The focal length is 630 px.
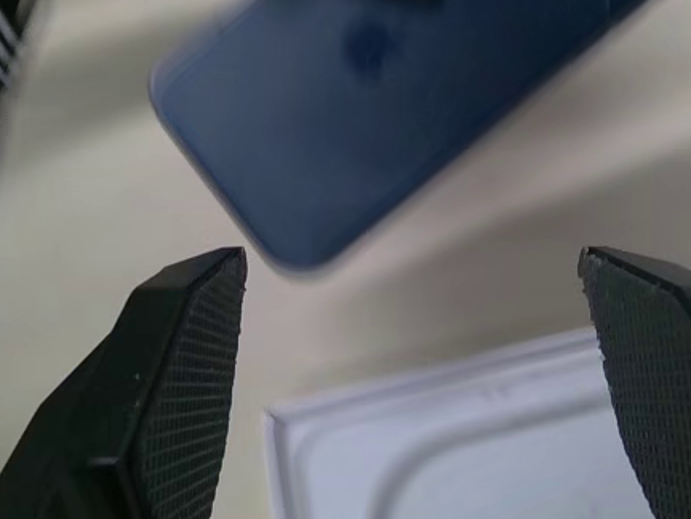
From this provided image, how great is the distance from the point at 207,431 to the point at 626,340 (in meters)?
0.058

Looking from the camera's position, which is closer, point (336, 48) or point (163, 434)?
point (163, 434)

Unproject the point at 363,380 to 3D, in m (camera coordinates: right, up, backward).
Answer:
(0.006, -0.038, -0.200)

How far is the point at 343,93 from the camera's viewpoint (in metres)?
0.172

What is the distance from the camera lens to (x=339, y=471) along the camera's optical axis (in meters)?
0.187

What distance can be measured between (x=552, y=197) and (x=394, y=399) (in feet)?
0.310

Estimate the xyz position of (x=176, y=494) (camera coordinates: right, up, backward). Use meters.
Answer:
(-0.018, -0.025, -0.070)

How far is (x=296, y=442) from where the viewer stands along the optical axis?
0.633 ft

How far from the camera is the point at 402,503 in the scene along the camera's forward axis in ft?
0.591

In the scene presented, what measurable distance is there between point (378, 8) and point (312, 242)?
0.227 feet

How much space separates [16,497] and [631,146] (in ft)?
0.771

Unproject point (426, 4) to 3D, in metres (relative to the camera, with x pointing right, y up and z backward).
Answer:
(0.023, 0.071, -0.172)

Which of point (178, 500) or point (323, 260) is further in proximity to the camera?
point (323, 260)

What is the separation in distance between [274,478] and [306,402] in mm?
24

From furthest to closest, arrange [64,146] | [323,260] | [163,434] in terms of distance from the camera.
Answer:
[64,146], [323,260], [163,434]

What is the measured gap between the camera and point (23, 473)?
0.196 ft

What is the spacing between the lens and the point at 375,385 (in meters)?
0.199

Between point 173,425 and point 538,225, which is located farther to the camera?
point 538,225

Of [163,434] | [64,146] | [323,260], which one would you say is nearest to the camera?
[163,434]

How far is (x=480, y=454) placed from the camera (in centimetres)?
18.4

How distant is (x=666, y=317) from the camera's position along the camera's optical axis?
0.077m

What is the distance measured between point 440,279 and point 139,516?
0.533 feet

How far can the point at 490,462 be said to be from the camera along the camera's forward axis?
182 mm
